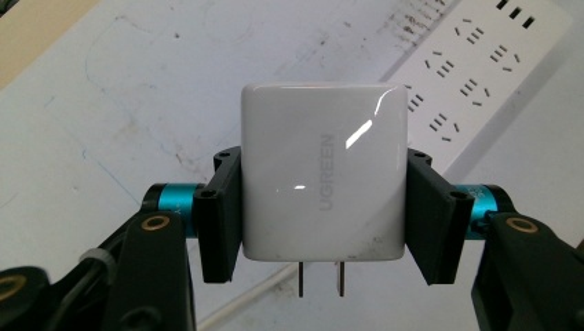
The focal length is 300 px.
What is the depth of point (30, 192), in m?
0.284
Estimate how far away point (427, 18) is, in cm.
29.6
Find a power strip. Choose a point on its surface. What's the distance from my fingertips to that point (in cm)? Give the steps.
Where the fingertips would meet: at (317, 185), depth ≈ 11.4 cm
Power strip: at (467, 68), depth ≈ 25.7 cm
Ahead = object depth - fingertip depth = 25.7 - 11.4 = 14.3 cm
Right of the fingertips ≈ 14.2 cm
Down from the fingertips ≈ -9.2 cm
Distance = √(ahead² + right² + down²) = √(14.3² + 14.2² + (-9.2)²) = 22.2 cm
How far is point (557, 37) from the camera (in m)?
0.258
